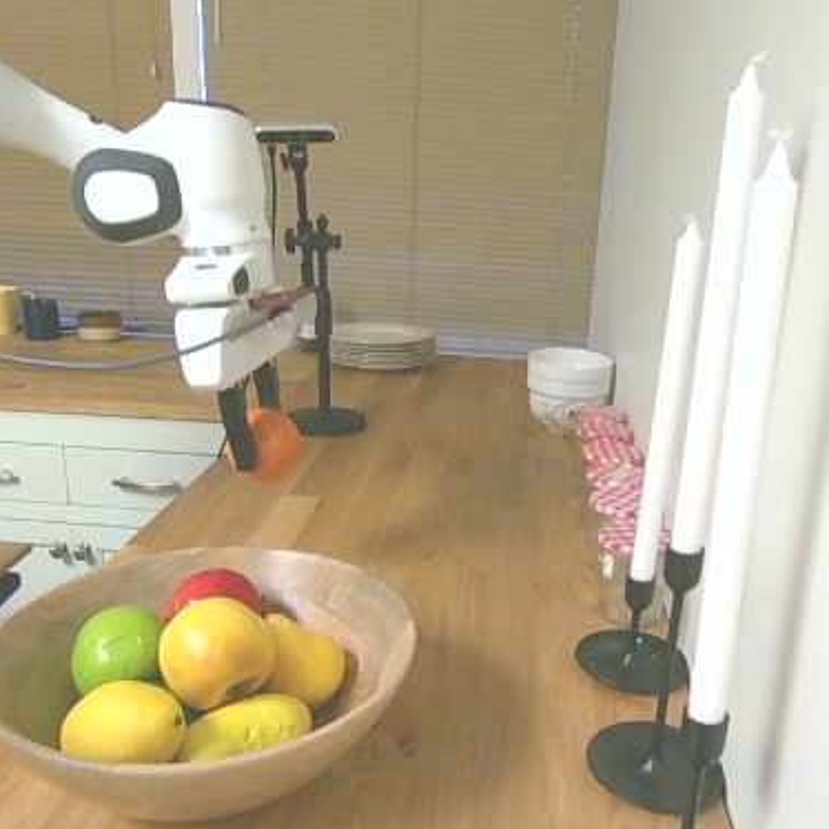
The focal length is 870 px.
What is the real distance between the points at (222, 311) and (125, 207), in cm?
13.1
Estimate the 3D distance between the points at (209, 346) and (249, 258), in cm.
9.7
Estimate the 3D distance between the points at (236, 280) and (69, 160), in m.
0.271
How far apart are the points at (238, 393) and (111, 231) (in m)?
0.185
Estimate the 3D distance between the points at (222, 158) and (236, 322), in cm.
14.8
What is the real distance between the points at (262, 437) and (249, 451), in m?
0.074
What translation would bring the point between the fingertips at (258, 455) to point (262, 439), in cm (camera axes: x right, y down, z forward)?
-0.2, -1.7, 2.8
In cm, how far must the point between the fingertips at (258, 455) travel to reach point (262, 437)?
3.3
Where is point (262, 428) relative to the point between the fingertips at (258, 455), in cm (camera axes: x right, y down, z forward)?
-0.1, -2.9, 2.4
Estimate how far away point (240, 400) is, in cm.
84.6
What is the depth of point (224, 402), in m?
0.846
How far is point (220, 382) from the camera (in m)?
0.792
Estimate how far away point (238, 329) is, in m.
0.832
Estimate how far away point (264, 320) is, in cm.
89.0
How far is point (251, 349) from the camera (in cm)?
85.5
